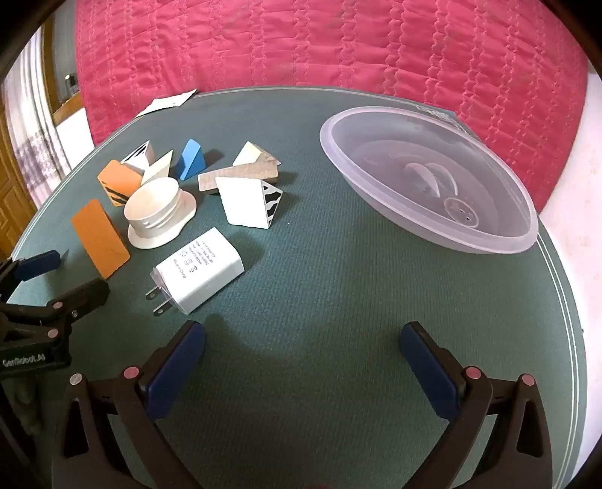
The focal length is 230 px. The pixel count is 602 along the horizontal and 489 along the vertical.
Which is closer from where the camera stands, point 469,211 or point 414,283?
point 414,283

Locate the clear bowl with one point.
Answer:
(429,177)

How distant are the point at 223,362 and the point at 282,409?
3.7 cm

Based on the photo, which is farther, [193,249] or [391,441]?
[193,249]

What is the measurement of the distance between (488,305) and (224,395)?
0.566 ft

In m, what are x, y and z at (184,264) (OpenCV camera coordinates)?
(-0.062, 0.005, 0.112)

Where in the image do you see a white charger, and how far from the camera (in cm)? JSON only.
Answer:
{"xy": [199, 269], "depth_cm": 11.1}

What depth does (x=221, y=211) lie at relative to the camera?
0.17 meters

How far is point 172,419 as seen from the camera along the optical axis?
79mm

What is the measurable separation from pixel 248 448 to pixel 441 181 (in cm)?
26.3

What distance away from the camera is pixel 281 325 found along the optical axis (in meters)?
0.12

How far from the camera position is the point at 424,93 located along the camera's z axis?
380mm

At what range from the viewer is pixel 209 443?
7.4 centimetres

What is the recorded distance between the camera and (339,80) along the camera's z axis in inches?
15.94

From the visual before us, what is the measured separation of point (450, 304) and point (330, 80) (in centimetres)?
50.9

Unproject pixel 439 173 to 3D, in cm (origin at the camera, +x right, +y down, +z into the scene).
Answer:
(14.8, -8.8, 20.8)

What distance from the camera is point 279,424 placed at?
8.4 centimetres

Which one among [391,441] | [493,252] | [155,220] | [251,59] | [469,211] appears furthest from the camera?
[251,59]

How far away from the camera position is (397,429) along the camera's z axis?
0.08 meters
